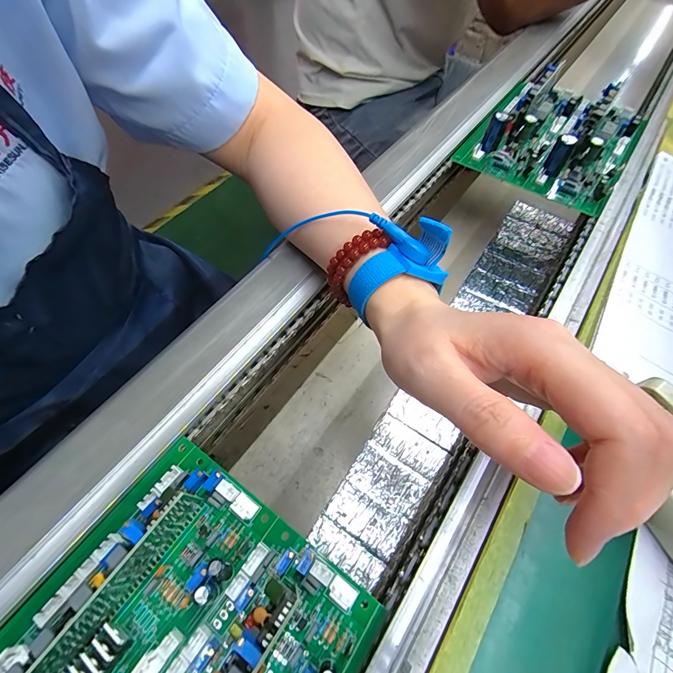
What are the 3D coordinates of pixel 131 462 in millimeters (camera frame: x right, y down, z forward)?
(-107, 66, 185)

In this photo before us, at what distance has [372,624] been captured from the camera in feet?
0.521

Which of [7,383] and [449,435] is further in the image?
[449,435]

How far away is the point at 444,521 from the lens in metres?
0.174

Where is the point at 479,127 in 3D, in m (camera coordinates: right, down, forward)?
(0.132, -0.192, 0.325)

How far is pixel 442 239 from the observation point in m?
0.180

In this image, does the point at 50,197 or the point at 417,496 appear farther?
the point at 417,496

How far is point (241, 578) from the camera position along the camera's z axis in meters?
0.161

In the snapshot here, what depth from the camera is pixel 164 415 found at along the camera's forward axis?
197mm

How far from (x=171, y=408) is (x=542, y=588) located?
20.1 cm

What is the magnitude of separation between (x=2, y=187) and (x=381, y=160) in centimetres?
26.0

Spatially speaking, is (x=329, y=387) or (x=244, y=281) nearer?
(x=244, y=281)

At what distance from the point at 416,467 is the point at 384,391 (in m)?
0.069

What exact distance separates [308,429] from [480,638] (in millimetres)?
188

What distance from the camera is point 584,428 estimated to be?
10.9 cm

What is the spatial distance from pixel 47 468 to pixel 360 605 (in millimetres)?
168

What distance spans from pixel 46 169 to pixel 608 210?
0.392 meters

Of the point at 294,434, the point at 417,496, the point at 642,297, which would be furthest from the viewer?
the point at 294,434

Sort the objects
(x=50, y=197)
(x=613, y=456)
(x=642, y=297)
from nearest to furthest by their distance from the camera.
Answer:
(x=613, y=456) → (x=50, y=197) → (x=642, y=297)

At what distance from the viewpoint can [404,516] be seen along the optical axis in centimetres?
26.6

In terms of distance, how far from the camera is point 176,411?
20.0cm

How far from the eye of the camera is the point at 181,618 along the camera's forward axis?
15.8cm

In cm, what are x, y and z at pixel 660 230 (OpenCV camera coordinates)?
(24.1, -7.9, 26.3)
